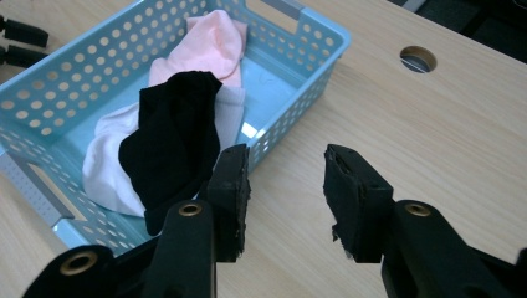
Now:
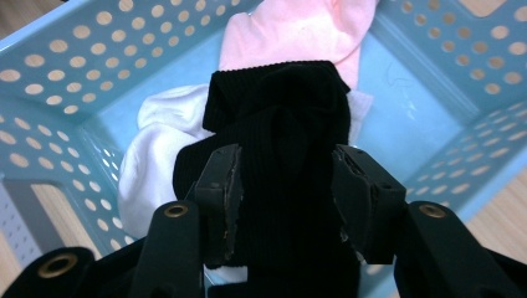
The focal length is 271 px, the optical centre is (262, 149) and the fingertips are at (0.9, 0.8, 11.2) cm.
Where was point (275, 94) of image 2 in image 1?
[173, 91]
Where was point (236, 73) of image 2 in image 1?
[153, 88]
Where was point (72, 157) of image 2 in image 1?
[49, 158]
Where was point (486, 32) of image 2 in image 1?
[300, 42]
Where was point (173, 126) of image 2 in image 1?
[119, 131]
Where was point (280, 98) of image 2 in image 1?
[176, 92]
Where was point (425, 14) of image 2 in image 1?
[272, 39]
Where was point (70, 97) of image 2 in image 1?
[45, 121]
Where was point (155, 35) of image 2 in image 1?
[102, 76]
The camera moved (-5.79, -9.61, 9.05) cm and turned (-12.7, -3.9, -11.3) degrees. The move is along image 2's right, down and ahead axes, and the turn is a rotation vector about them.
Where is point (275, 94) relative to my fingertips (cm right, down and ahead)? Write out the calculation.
In image 1: (173, 91)
Lens distortion: small
Without the rotation = (173, 91) rotated by (12.7, 3.9, 11.3) degrees = (206, 10)
Disparity in y = 10 - 94 = -84 px
Pixels from centre = 10 - 149 = -139 px
Depth = (focal length × move down - pixels from centre × move ahead) / disparity = (271 × (-9.61) - (-139) × 9.05) / (-84) = (-2604.31 - (-1257.95)) / (-84) = -1346.36 / (-84) = 16.0 cm
Right of the camera = (x - centre x) × depth / focal length = (275 - 262) × 16.0 / 271 = 0.8 cm
Down from the camera = (y - centre y) × depth / focal length = (94 - 149) × 16.0 / 271 = -3.2 cm
From the fingertips = (right, down, depth) - fingertips = (0.8, -3.2, 16.0) - (0.9, 0.8, 11.2) = (-0.1, -4.0, 4.8) cm
Is that point where the fingertips would close? no
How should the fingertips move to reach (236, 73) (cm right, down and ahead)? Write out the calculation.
In image 1: (153, 88)
Lens distortion: small
Without the rotation = (153, 88) rotated by (12.7, 3.9, 11.3) degrees = (186, 3)
Disparity in y = 3 - 73 = -70 px
Pixels from centre = 3 - 149 = -146 px
Depth = (focal length × move down - pixels from centre × move ahead) / disparity = (271 × (-9.61) - (-146) × 9.05) / (-70) = (-2604.31 - (-1321.3)) / (-70) = -1283.01 / (-70) = 18.3 cm
Right of the camera = (x - centre x) × depth / focal length = (236 - 262) × 18.3 / 271 = -1.8 cm
Down from the camera = (y - centre y) × depth / focal length = (73 - 149) × 18.3 / 271 = -5.1 cm
From the fingertips = (right, down, depth) - fingertips = (-1.8, -5.1, 18.3) - (0.9, 0.8, 11.2) = (-2.7, -5.9, 7.1) cm
Is that point where the fingertips would close? no
